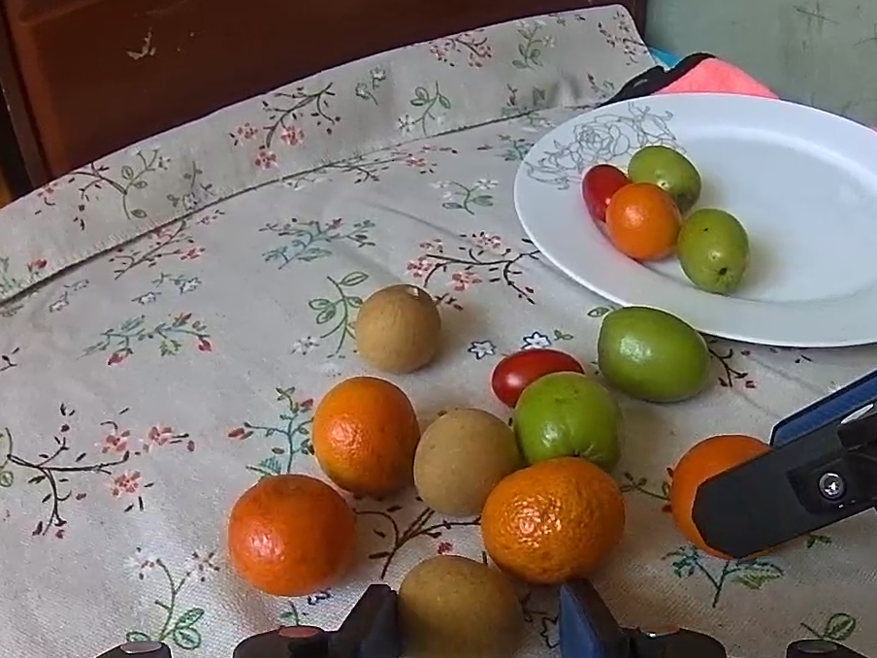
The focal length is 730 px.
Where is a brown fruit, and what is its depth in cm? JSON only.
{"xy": [465, 453], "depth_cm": 18.1}
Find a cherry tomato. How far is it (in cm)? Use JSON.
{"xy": [519, 371], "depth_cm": 20.9}
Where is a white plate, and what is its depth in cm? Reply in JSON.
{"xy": [863, 239], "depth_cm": 27.0}
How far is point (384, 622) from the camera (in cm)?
13.1
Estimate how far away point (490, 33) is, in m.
0.40
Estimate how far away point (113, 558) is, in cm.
18.3
